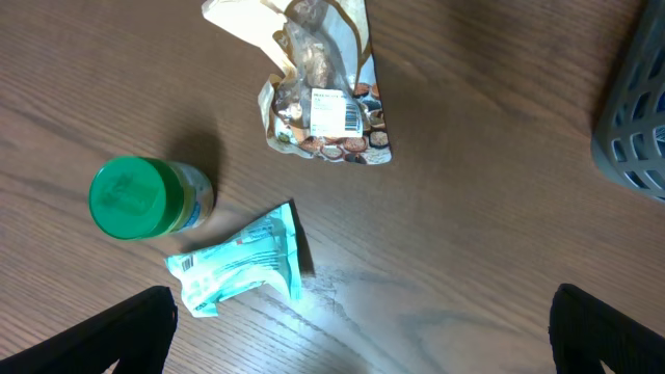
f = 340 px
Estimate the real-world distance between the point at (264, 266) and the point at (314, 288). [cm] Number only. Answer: 6.2
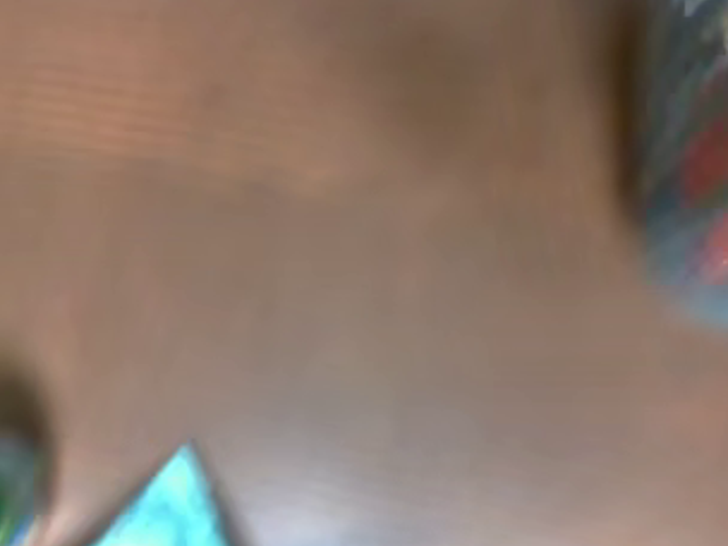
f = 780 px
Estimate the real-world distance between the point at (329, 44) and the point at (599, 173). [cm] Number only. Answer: 17.2
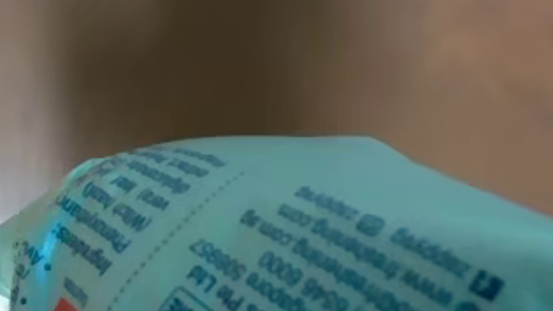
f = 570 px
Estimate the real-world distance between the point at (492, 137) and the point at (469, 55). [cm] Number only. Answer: 3.7
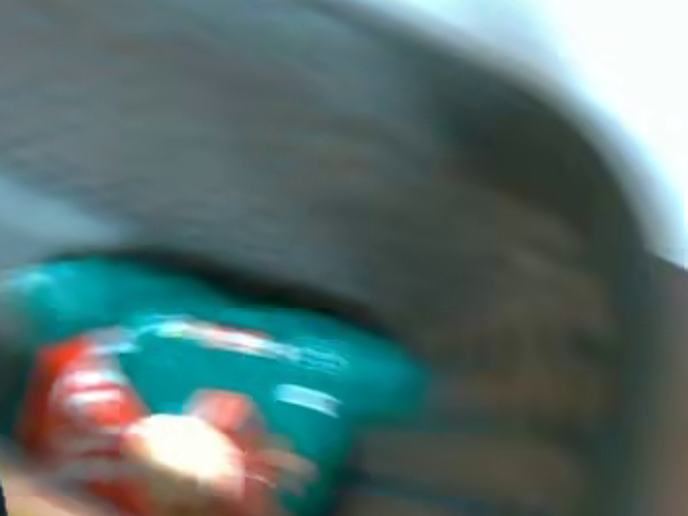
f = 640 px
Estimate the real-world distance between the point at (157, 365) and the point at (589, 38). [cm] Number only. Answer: 31.0
